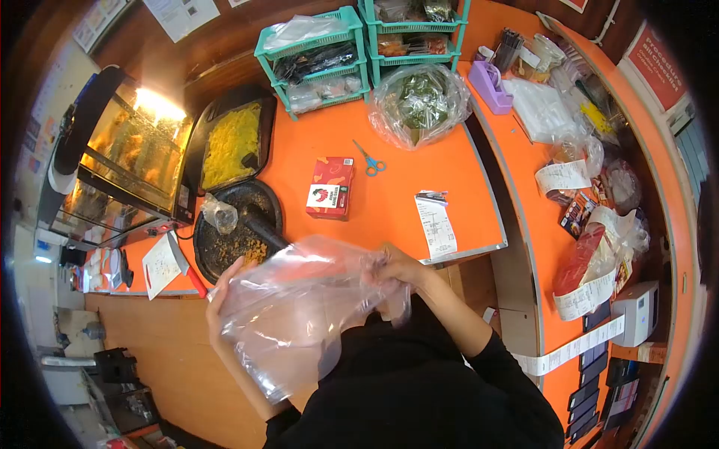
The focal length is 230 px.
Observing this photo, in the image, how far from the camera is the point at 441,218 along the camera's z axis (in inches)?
24.39

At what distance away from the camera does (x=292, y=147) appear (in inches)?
29.84

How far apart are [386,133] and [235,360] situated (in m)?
0.689

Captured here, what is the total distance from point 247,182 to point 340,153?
0.314 metres

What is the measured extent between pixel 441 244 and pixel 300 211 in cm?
41.9

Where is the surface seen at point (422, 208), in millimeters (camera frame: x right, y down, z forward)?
(167, -69, 634)

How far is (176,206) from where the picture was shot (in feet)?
2.021

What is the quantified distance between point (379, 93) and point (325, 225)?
1.461 feet

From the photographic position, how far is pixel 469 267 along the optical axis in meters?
1.394

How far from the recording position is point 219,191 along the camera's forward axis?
661 millimetres

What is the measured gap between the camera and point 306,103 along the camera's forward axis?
661mm

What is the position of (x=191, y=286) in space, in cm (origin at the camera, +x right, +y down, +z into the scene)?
(-60.0, 18.8, 62.3)

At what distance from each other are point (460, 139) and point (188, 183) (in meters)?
0.981

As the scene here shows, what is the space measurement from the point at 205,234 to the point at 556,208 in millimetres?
1097

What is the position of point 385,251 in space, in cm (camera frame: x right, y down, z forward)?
(3.6, 3.0, 37.4)

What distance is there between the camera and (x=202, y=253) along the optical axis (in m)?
0.625

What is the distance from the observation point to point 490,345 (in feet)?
1.102

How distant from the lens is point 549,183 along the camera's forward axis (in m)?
0.470
